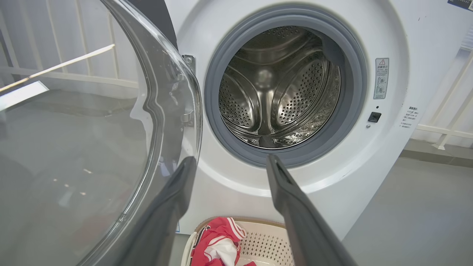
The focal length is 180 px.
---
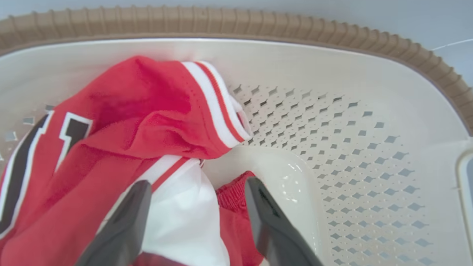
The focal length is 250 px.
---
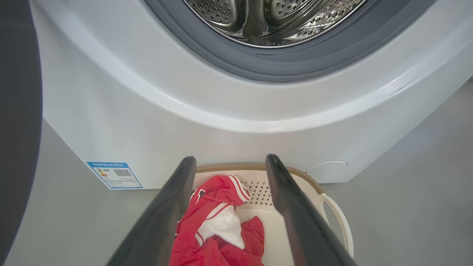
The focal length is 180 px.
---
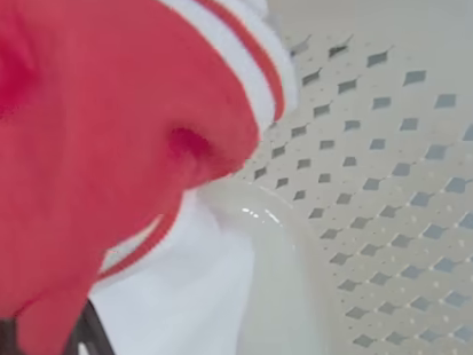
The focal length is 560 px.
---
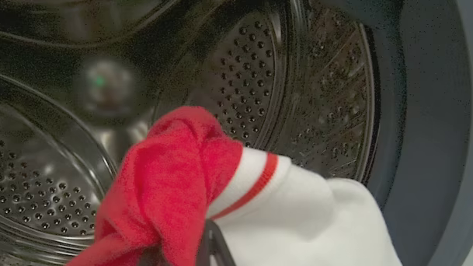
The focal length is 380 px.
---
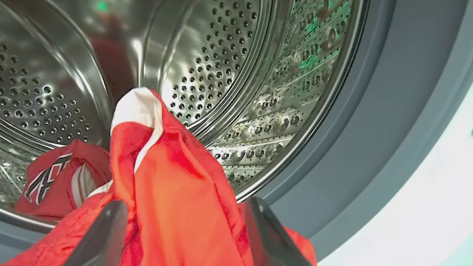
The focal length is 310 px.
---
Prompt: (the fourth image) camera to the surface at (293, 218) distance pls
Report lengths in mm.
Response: roughly 248 millimeters

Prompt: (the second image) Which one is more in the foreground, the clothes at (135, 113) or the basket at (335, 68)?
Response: the clothes

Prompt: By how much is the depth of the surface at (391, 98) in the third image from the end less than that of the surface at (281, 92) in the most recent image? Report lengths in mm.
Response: 260 millimeters

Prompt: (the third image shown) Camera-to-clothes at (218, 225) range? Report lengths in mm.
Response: roughly 277 millimeters

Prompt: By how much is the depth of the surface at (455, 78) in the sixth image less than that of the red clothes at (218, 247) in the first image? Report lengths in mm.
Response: 239 millimeters

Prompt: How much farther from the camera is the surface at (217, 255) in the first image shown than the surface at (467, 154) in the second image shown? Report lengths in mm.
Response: 254 millimeters

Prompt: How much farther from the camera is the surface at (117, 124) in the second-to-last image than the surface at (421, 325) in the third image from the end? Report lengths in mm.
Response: 233 millimeters

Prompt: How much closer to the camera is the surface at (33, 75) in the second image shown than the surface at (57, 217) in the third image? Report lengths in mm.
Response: 235 millimeters

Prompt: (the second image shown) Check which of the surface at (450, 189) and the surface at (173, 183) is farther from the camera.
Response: the surface at (450, 189)

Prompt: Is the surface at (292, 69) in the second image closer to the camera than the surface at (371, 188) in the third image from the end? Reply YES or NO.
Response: YES

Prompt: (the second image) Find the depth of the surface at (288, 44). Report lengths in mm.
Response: roughly 137 millimeters

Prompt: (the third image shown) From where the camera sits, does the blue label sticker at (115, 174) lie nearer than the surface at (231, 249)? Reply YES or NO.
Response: NO

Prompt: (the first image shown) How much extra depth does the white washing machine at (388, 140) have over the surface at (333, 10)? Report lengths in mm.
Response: roughly 82 millimeters

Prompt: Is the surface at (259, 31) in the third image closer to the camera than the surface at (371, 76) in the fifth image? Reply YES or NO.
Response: NO

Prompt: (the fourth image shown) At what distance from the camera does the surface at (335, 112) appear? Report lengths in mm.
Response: roughly 206 millimeters

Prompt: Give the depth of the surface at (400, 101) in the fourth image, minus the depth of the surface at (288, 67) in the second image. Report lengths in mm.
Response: 40 millimeters

